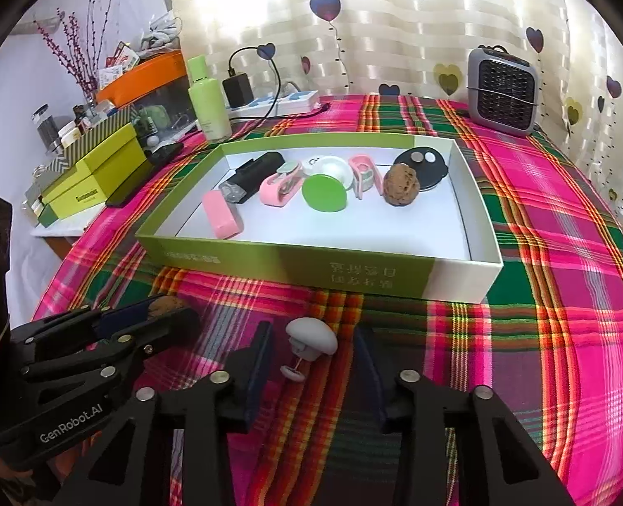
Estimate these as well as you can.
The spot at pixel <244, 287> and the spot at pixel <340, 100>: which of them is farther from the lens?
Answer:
the spot at pixel <340, 100>
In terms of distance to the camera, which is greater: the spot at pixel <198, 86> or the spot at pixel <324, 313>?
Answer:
the spot at pixel <198, 86>
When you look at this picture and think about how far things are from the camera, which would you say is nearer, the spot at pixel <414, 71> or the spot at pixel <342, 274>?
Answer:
the spot at pixel <342, 274>
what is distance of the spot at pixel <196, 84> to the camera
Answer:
approx. 29.2 cm
